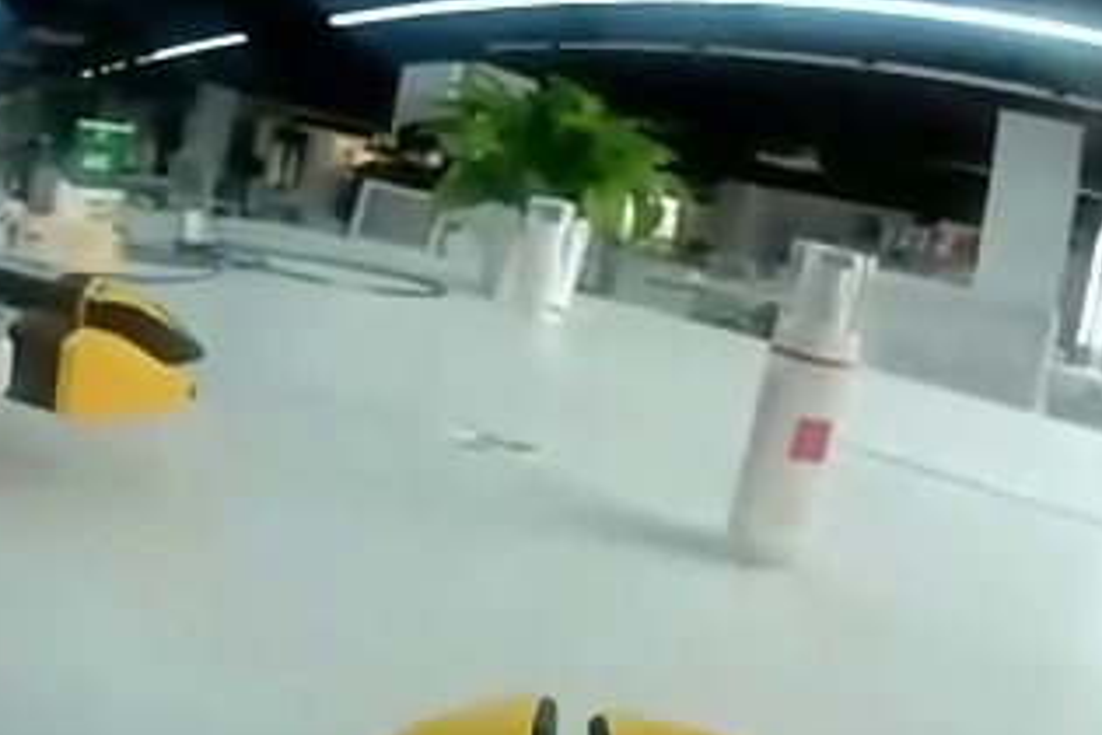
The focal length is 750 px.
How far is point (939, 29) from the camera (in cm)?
349.7
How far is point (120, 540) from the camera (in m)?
0.189
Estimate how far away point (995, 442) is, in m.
0.633
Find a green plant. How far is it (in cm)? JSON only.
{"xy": [547, 138], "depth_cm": 90.9}
